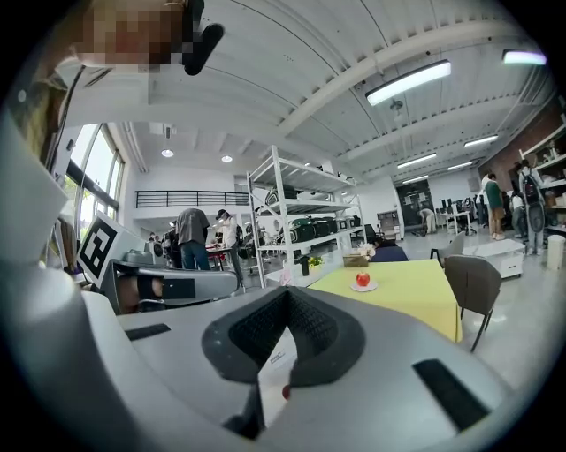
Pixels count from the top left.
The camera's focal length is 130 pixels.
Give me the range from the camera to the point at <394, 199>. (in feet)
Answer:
~15.3 feet
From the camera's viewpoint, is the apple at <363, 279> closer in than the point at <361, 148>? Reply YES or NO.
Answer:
YES
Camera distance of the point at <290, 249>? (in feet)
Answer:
~3.7 feet
